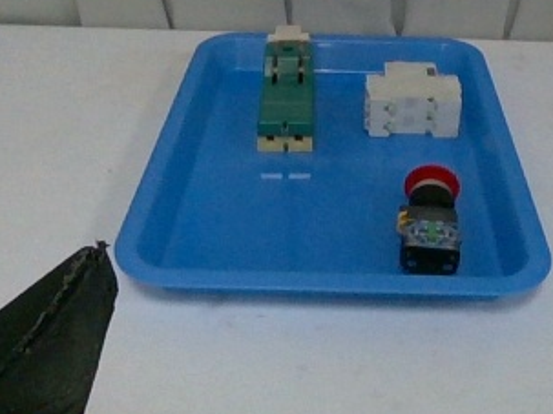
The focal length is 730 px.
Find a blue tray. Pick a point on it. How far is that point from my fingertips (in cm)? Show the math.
Where the fingertips would meet: at (395, 253), depth: about 10.2 cm
Blue tray: at (229, 217), depth: about 51.3 cm
Ahead = object depth - fingertip depth = 51.3 - 10.2 = 41.1 cm
Right of the fingertips: about -8.1 cm
Down from the fingertips: about 6.2 cm
Total distance = sqrt(ahead^2 + right^2 + down^2) = sqrt(41.1^2 + (-8.1)^2 + 6.2^2) = 42.3 cm
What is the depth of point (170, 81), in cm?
67.3
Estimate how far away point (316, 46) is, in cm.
68.3
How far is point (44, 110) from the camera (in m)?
0.632
